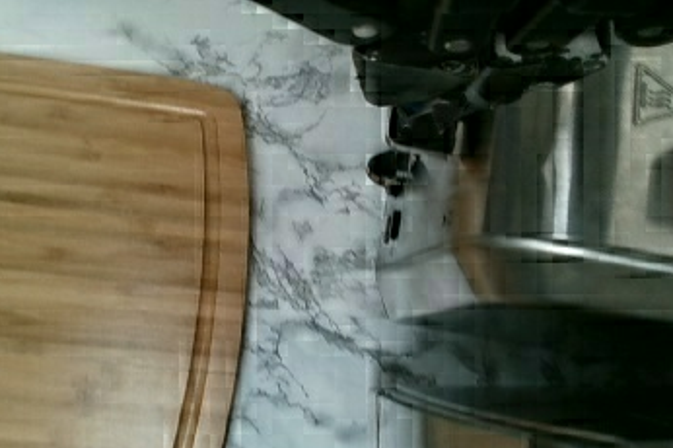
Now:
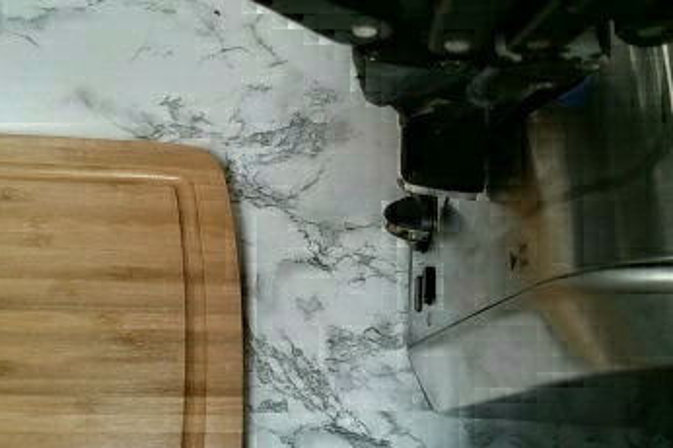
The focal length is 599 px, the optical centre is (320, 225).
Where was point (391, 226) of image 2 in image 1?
[373, 175]
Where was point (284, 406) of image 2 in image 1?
[276, 304]
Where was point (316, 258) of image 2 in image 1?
[311, 190]
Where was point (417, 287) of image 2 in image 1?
[386, 225]
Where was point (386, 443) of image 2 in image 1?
[351, 339]
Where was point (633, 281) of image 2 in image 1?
[516, 247]
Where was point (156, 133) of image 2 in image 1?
[186, 69]
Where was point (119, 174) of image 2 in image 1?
[156, 105]
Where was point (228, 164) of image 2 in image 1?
[245, 102]
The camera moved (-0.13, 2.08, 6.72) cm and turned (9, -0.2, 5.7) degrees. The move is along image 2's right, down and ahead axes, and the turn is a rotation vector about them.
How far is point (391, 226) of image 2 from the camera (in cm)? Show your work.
In image 1: (373, 175)
Lens distortion: small
Without the rotation = (373, 175) rotated by (-9, 0.2, -5.7) degrees = (374, 264)
Shift in y = 264 - 226 = 38 px
Pixels from centre = 264 - 225 = 39 px
Depth = (focal length * move down - pixels from centre * move ahead) / shift = (599 * 2.08 - 39 * 6.72) / 38 = (1245.92 - 262.08) / 38 = 983.84 / 38 = 25.9 cm
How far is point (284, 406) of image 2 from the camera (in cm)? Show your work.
In image 1: (276, 304)
Lens distortion: small
Without the rotation = (276, 304) rotated by (-9, 0.2, -5.7) degrees = (290, 406)
Shift in x = 290 - 284 = 6 px, too small to triangulate
Estimated depth ~ 28.6 cm
